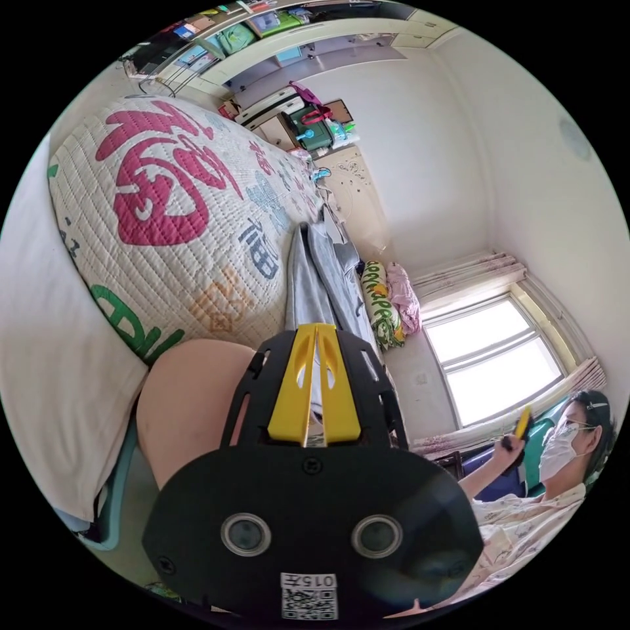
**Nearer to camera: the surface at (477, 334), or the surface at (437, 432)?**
surface at (437, 432)

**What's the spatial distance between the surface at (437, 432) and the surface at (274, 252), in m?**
1.88

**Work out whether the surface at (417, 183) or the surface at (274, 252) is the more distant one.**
surface at (417, 183)

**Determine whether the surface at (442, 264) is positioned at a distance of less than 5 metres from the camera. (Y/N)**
Y

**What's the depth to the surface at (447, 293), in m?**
2.13

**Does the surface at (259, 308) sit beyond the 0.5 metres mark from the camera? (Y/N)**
N

